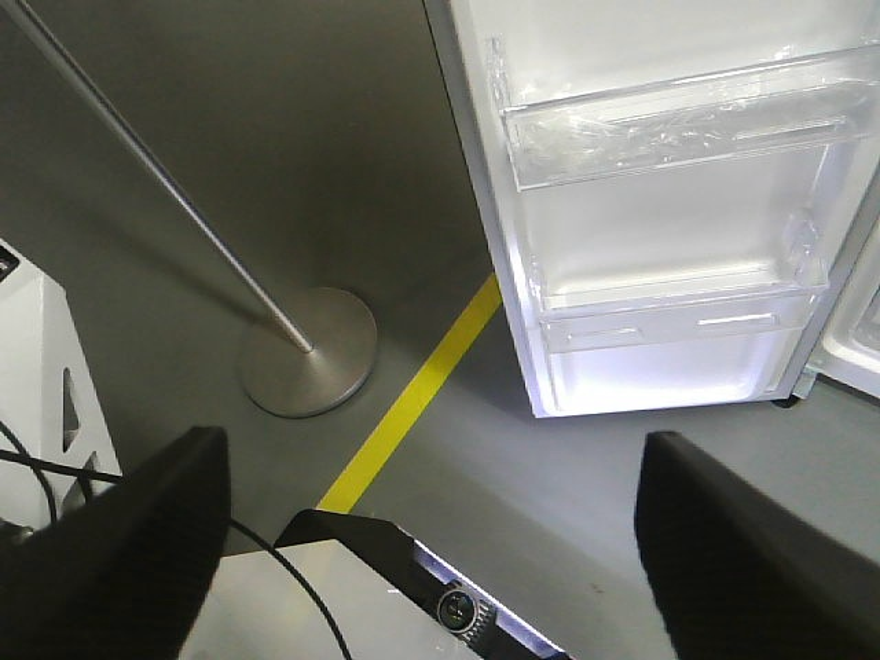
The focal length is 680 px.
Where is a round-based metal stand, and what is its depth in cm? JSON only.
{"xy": [289, 381], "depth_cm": 129.3}
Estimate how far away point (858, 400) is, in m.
1.04
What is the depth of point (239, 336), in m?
1.41
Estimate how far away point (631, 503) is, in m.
1.04
